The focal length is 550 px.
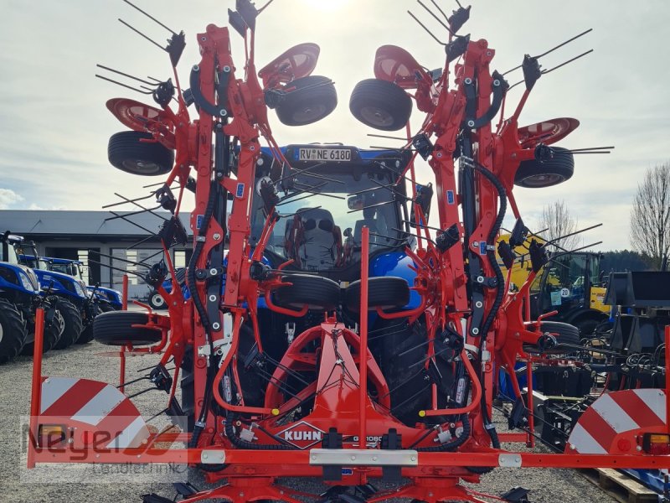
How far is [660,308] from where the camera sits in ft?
16.0

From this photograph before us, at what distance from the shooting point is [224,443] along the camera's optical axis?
9.46 ft

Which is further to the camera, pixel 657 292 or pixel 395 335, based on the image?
pixel 657 292

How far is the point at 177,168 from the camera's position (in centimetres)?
332

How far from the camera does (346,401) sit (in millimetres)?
2881

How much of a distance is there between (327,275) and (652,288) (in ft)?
9.86

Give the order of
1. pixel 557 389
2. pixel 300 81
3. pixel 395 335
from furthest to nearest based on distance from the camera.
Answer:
pixel 557 389
pixel 395 335
pixel 300 81

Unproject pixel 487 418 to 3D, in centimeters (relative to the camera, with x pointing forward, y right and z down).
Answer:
(300, 84, 91)

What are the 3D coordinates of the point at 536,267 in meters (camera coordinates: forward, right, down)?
(3.26, 1.20, 0.09)

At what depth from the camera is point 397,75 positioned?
3619mm

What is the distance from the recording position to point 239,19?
3.24 meters

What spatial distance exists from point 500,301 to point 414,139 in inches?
44.5

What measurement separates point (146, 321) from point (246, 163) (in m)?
1.11

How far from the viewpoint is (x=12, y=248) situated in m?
11.7

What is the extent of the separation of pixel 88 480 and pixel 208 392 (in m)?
1.80

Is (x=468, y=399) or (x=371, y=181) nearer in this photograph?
(x=468, y=399)

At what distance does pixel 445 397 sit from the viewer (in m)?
3.42

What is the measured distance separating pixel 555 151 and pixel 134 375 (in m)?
7.29

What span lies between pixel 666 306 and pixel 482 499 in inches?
114

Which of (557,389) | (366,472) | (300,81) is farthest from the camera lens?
(557,389)

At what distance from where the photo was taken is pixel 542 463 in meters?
2.51

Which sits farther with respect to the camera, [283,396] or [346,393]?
[283,396]

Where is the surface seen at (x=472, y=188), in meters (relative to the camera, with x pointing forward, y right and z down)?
(3.39, 0.85, -0.39)
